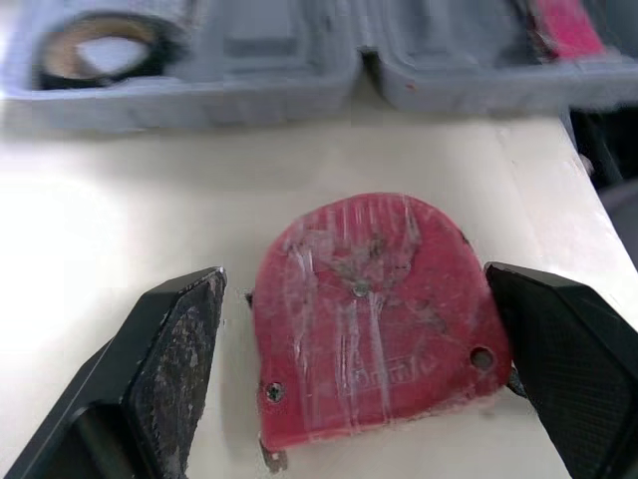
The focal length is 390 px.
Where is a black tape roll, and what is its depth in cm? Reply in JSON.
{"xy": [63, 69], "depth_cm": 12.2}
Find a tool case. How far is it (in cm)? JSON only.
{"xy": [260, 62], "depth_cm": 13.6}
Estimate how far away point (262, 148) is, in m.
0.128
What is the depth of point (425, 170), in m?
0.129
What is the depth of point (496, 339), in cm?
8.1
